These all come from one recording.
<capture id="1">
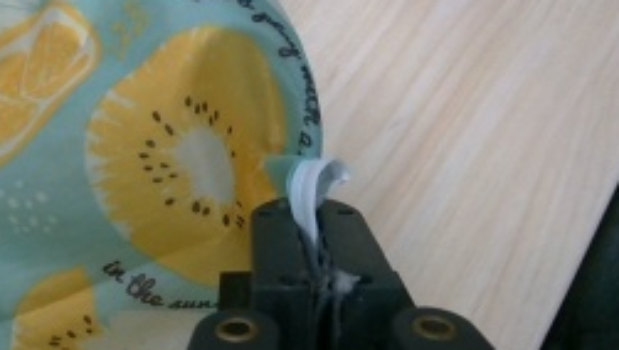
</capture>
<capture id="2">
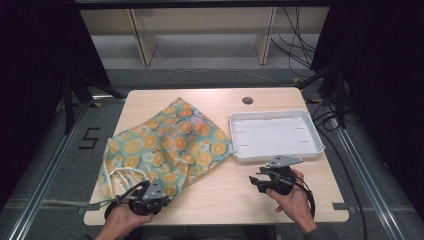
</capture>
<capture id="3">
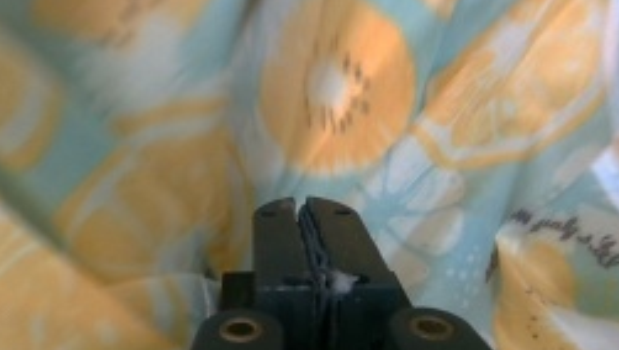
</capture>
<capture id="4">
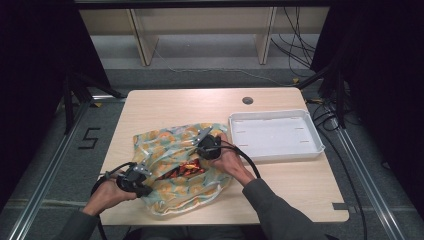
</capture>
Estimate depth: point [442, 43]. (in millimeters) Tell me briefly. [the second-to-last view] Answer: Measured from the camera, point [442, 43] is 132 mm away.
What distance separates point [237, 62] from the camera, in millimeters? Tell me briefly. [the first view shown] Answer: Point [237, 62] appears at a camera distance of 114 mm.
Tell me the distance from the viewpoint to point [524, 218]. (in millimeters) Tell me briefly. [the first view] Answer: The photo places point [524, 218] at a depth of 146 mm.
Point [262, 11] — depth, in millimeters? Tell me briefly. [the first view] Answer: Measured from the camera, point [262, 11] is 115 mm away.
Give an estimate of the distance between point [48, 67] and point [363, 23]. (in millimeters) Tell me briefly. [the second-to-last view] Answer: Between point [48, 67] and point [363, 23], the distance is 69 mm.
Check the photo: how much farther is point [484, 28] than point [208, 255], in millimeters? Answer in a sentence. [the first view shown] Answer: Subtracting the depth of point [208, 255] from that of point [484, 28] gives 43 mm.
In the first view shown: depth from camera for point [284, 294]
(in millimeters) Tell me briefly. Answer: Point [284, 294] appears at a camera distance of 74 mm.
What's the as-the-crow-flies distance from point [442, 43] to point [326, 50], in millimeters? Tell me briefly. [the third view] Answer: The Euclidean distance from point [442, 43] to point [326, 50] measures 30 mm.
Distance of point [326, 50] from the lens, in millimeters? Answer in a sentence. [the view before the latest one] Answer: The distance between the camera and point [326, 50] comes out to 122 mm.
